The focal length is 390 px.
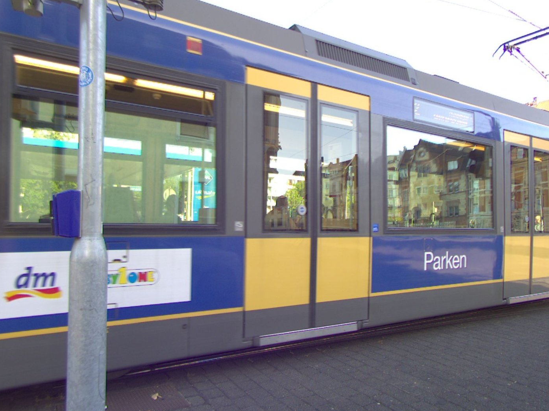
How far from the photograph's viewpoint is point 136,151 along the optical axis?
2916 mm

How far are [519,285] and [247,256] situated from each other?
4774 mm

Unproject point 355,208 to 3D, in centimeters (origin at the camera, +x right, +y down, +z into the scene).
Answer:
(85, 3, 412)

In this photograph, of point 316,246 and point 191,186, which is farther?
point 316,246

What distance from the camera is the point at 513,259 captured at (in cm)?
587

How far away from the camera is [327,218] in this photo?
4.06m

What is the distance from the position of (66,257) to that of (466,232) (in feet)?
15.5

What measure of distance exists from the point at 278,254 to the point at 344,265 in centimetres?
86

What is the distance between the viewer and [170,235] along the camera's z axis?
119 inches

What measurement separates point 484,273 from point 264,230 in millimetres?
3595

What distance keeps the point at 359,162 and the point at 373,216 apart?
61cm

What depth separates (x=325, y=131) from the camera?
161 inches

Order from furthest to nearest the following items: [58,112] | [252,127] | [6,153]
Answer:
[252,127], [6,153], [58,112]

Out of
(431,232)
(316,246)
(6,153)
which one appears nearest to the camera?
(6,153)

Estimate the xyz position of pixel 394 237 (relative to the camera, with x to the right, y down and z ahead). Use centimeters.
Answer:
(136, 36, 447)

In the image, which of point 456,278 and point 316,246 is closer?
point 316,246

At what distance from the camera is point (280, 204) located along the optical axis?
144 inches

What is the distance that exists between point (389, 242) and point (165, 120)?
276cm

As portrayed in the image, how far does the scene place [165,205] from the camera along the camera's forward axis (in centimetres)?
308

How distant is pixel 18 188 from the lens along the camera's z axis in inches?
93.4

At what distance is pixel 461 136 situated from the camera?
17.1 ft

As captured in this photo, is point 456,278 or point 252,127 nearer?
point 456,278

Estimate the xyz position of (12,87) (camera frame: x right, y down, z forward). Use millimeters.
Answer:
(-1728, -746, 2498)
